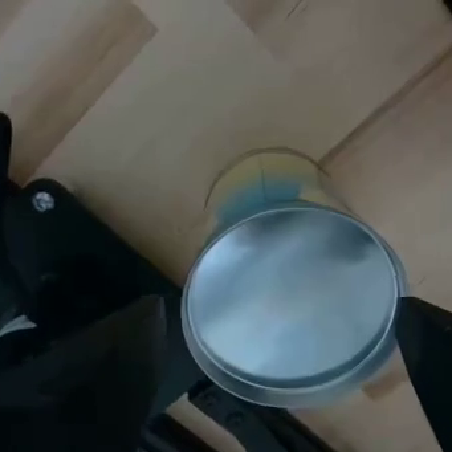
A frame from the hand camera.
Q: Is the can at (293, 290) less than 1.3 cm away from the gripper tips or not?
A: No
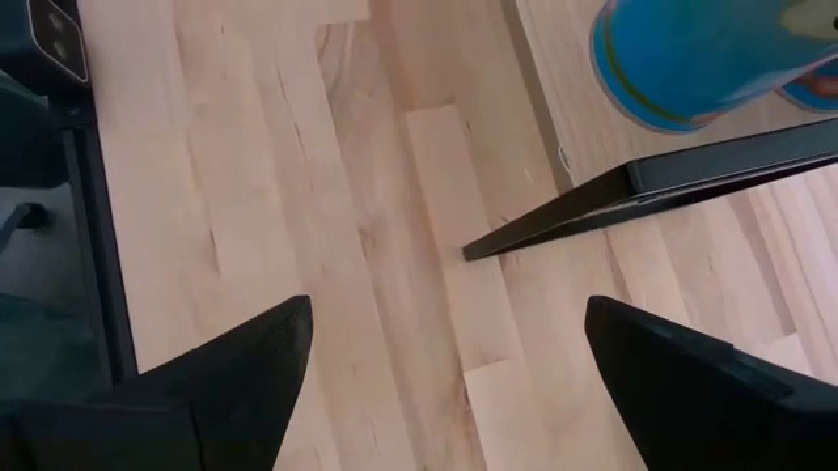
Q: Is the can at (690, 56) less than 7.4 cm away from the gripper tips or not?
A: No
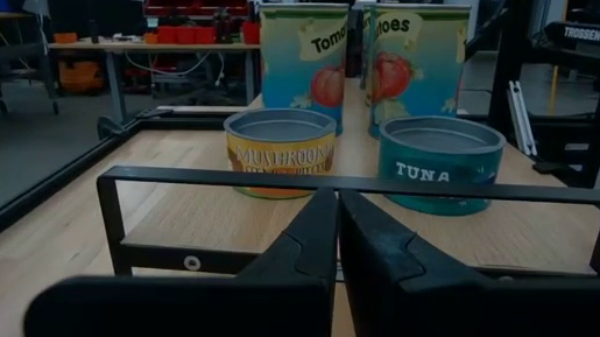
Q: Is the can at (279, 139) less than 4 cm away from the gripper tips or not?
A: No
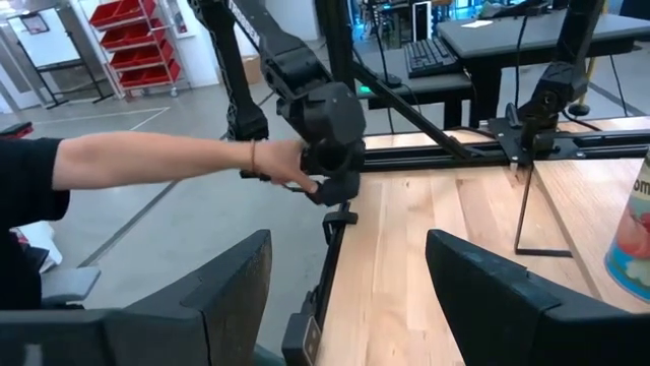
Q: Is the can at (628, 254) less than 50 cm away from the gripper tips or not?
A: Yes
